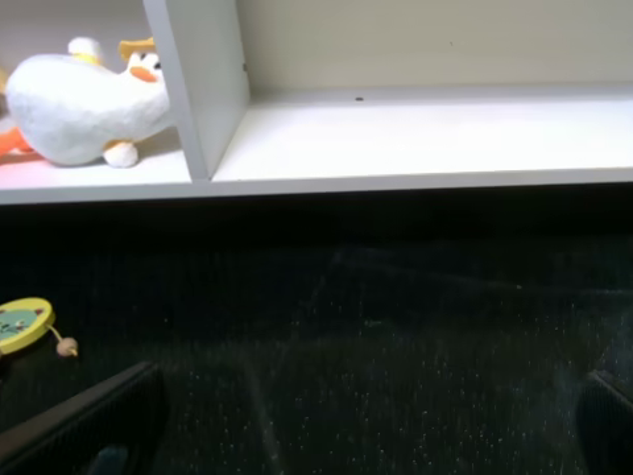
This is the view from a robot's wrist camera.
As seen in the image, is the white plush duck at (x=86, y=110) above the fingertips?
Yes.
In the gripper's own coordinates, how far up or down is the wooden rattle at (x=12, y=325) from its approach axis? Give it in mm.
Move the gripper 115 millimetres down.
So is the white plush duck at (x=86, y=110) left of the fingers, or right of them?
Left!
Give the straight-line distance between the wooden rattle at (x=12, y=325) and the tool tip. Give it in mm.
Around 314 millimetres to the wooden rattle at (x=12, y=325).
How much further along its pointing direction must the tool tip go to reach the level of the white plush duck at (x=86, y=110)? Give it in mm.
The white plush duck at (x=86, y=110): 216 millimetres.
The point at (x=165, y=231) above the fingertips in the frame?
Yes.
